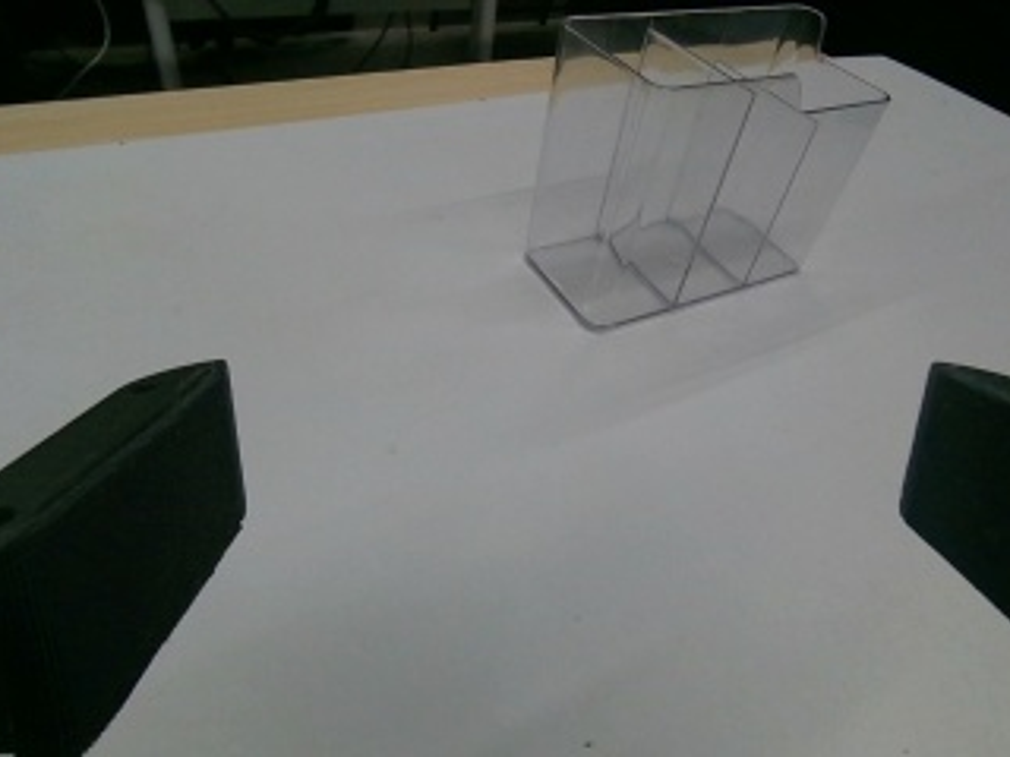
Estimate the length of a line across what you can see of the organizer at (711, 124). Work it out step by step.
Real span ~ 13.3 cm
Edge pixels: (536, 175), (858, 159)
Span in pixels = sqrt((858 - 536)**2 + (175 - 159)**2) = 322 px
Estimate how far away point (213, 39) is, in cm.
178.2
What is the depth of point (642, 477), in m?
0.23
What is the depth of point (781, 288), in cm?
32.0
